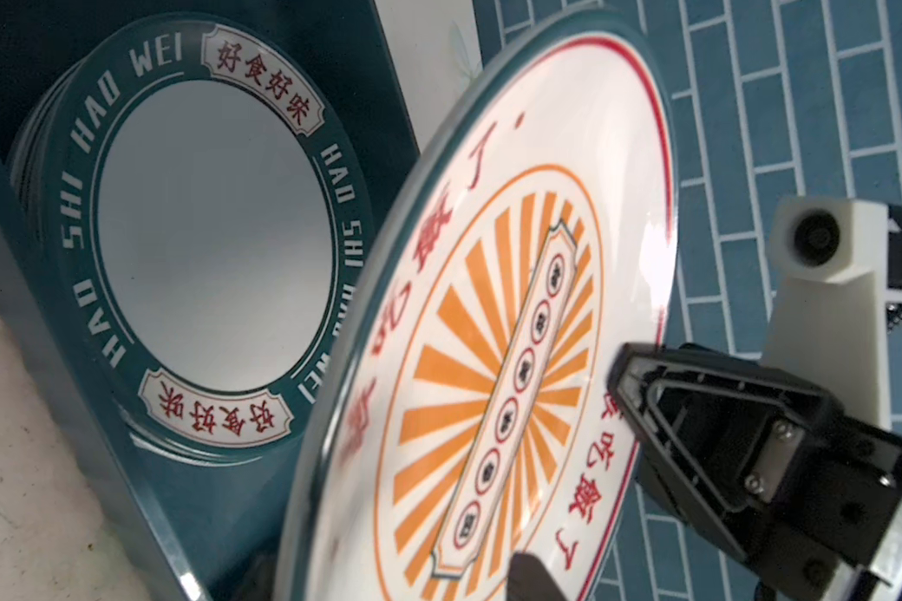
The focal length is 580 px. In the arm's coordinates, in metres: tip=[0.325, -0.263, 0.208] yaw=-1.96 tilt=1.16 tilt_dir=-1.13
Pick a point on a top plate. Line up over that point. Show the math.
Top plate: at (470, 454)
Spot straight below the gripper: (343, 576)
Error right in the image: about 0.042 m
Error up in the image: about 0.016 m
Image right, in the arm's axes = (cos(yaw), sin(yaw)) = (cos(-1.96), sin(-1.96)) = (-0.379, -0.925)
Image up, in the arm's axes = (-sin(yaw), cos(yaw)) = (0.925, -0.379)
Move = error right * image right + error up * image up = 0.042 * (-0.379, -0.925) + 0.016 * (0.925, -0.379) = (-0.001, -0.045) m
Goal = tip + move = (0.325, -0.263) + (-0.001, -0.045) = (0.324, -0.308) m
Length of the move = sqrt((-0.001)^2 + (-0.045)^2) = 0.045 m
Lined up before moving (within 0.02 m)? 0.045 >= 0.02, so no
